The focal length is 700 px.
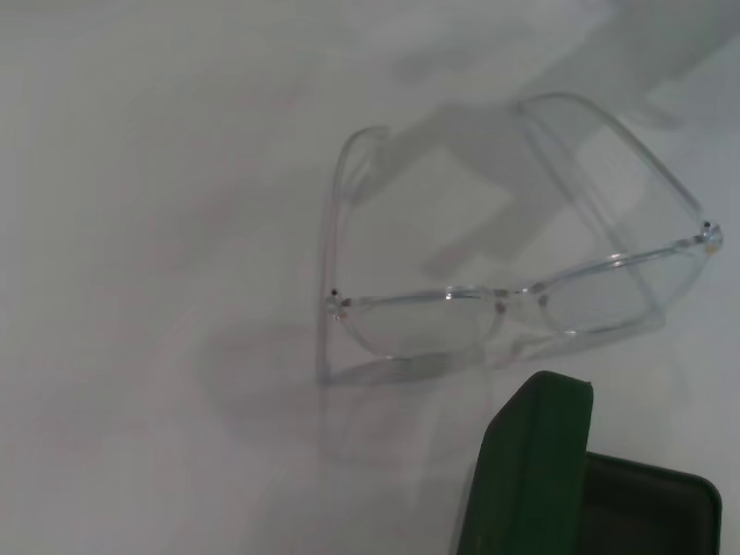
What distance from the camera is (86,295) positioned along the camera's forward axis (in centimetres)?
35.3

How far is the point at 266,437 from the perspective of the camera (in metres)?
0.292

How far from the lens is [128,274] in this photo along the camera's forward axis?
35.5 centimetres

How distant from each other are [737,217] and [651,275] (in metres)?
0.047

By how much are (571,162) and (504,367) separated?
114 millimetres

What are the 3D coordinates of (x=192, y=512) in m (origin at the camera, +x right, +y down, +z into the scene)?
(-0.067, 0.092, 0.280)

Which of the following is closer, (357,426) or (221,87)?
(357,426)

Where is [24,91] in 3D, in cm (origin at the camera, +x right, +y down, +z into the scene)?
(-21.6, -12.2, 45.6)

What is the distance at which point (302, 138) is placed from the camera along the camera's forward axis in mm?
385

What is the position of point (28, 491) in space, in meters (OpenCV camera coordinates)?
(-0.140, 0.089, 0.299)

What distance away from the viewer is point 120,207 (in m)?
0.382

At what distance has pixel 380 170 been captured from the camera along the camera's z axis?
0.361m

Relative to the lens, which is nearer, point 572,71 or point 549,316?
point 549,316

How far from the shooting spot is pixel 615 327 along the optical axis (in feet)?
0.945

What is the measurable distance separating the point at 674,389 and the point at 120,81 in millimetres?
361

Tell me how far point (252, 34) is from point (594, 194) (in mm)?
242

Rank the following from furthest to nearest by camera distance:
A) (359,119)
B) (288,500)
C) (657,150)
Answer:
1. (359,119)
2. (657,150)
3. (288,500)

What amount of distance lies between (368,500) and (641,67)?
25.7 cm

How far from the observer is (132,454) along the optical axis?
0.982 ft

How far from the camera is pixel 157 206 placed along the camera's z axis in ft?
1.237

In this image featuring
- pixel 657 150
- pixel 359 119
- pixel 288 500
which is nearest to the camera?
pixel 288 500

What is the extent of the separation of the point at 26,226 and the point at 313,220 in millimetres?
163

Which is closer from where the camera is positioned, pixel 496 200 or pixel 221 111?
pixel 496 200
